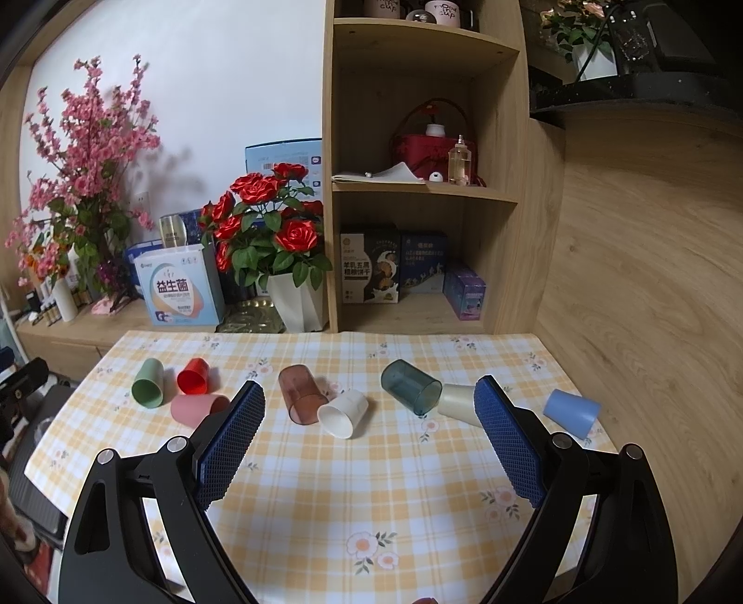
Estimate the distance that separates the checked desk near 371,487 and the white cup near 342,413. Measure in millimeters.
120 millimeters
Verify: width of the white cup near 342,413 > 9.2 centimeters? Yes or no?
no
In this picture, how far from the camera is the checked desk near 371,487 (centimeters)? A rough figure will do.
35 centimeters
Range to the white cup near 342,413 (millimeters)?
406 millimeters
